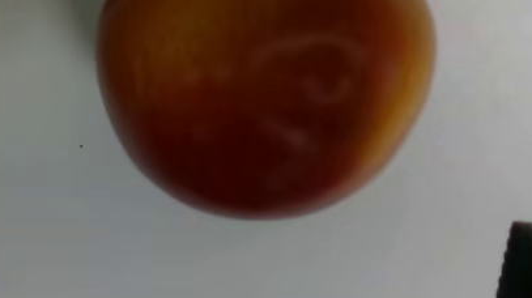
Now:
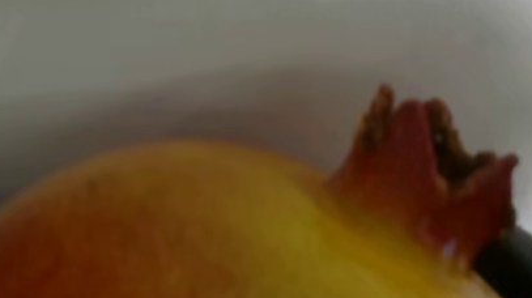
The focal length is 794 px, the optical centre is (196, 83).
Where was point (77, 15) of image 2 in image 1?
out of view
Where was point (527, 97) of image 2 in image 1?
out of view
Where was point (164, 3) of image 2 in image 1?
out of view
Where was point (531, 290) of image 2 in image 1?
on the gripper
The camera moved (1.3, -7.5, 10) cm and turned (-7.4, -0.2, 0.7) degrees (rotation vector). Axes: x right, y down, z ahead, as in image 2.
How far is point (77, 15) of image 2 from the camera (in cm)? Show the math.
Same point in image 1: out of view, so can't triangulate
Depth by eye ≈ 10.7 cm
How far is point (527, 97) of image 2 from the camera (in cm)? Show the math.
Same point in image 1: out of view, so can't triangulate
Depth by eye ≈ 10.9 cm
